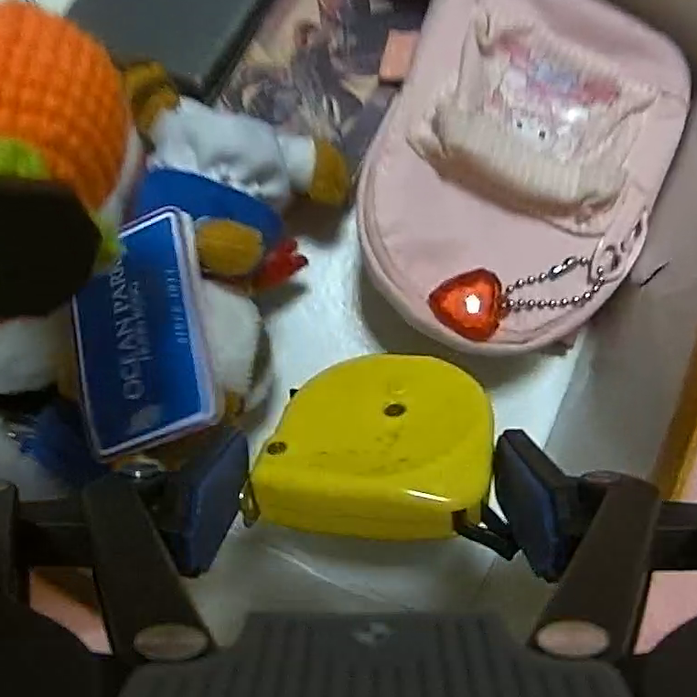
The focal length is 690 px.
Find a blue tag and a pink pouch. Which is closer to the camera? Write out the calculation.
Blue tag: at (148, 390), depth: about 15.9 cm
Pink pouch: at (520, 158), depth: about 18.9 cm
Depths: 15.9 < 18.9
Closer to the camera: blue tag
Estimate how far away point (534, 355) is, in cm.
22.9
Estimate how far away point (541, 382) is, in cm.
22.7
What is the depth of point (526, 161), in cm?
18.9
